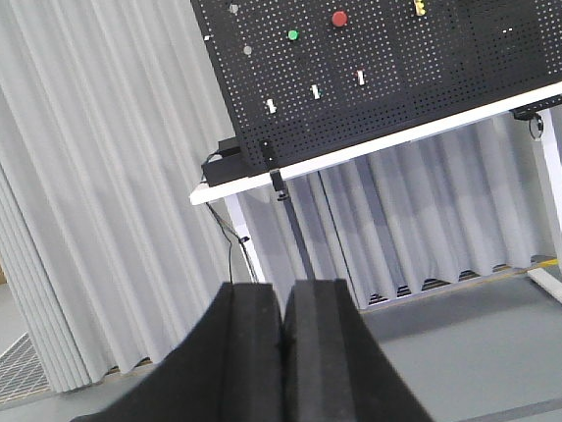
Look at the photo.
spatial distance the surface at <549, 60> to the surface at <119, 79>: 1.53 metres.
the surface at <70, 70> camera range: 1.98 metres.
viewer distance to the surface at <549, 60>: 1.25 metres.
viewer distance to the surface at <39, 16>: 1.90 metres.
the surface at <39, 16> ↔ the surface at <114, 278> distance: 1.11 metres.
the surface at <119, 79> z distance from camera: 1.95 metres.
